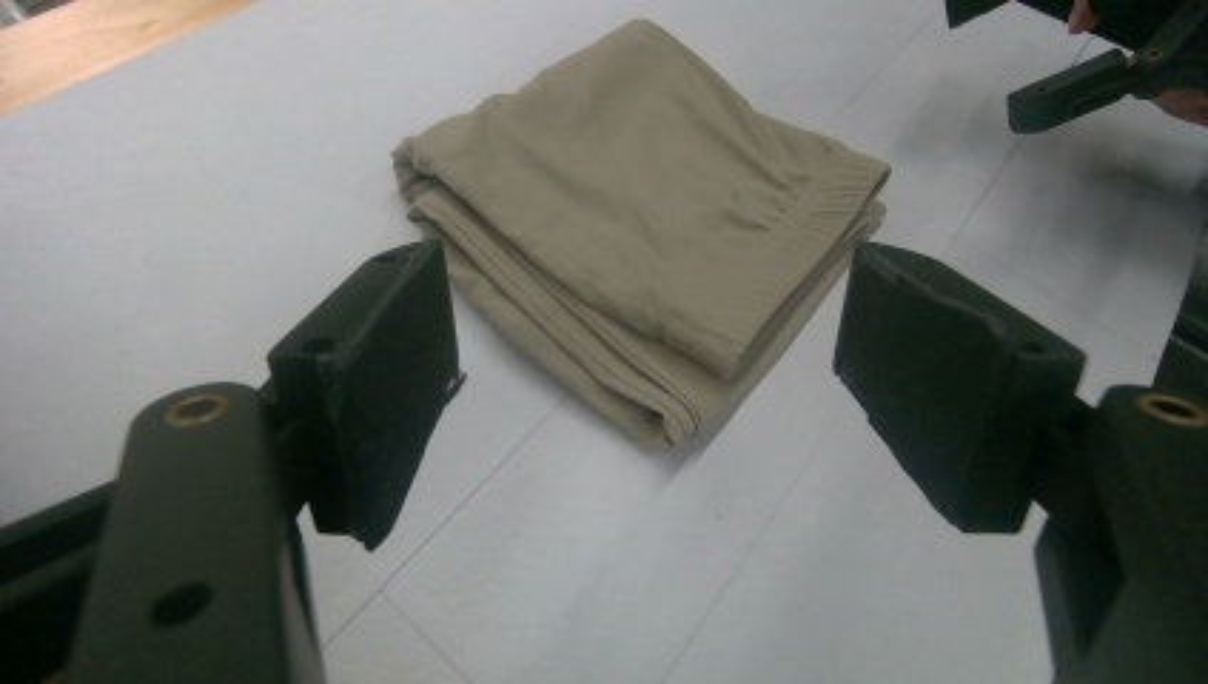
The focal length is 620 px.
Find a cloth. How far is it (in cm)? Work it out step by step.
Position in the image: (648, 218)
Edge pixels: (493, 98), (796, 330)
Size in the image = sqrt((796 - 493)^2 + (330 - 98)^2) = 382 px
True size: about 17.5 cm
Depth = focal length * true size / size in the image = 620 * 17.5 / 382 = 28.4 cm
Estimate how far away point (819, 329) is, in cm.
28.3
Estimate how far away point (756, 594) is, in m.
0.222
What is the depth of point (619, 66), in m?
0.321
